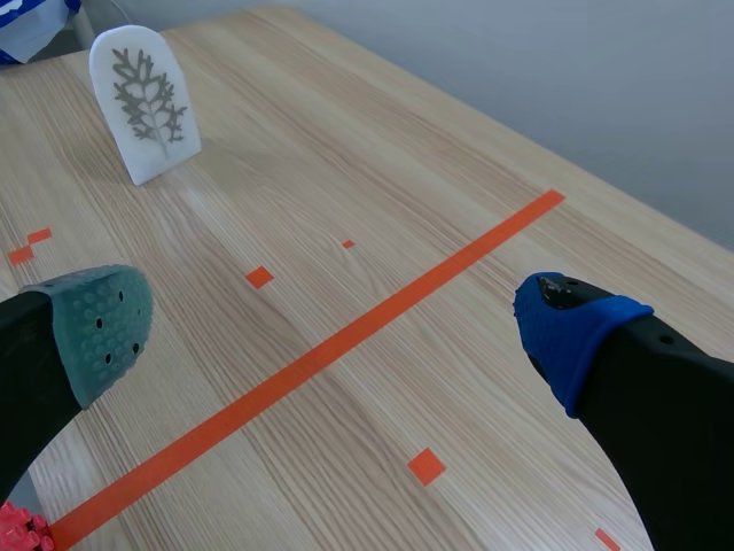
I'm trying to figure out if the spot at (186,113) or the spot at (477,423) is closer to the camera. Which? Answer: The spot at (477,423).
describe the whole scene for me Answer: A light wood-grain table against a plain grey wall, with a long orange tape line running diagonally across it and several small orange tape pieces around. A white round-topped piece with a grey leaf design stands at the upper left, with something blue and white behind it in the corner and a bumpy pinkish-red object at the bottom left. Two black gripper fingers reach in from the sides, the left one with a teal tip cover and the right one with a blue one.
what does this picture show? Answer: A gripper's two covered fingertips over a wooden tabletop marked with orange tape, with a white leaf-patterned piece standing near the back.
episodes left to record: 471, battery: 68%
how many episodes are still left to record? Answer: There are 471 episodes left to record.
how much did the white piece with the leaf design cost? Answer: Can't tell its price from the photo.
